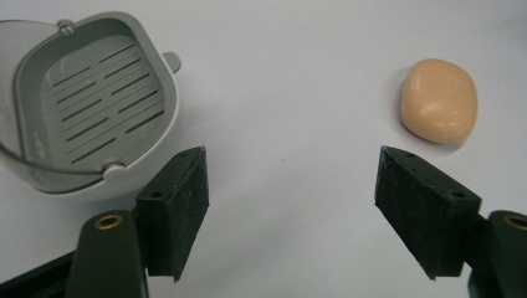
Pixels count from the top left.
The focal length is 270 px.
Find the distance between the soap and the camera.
Around 0.204 meters

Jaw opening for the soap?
Around 0.057 meters

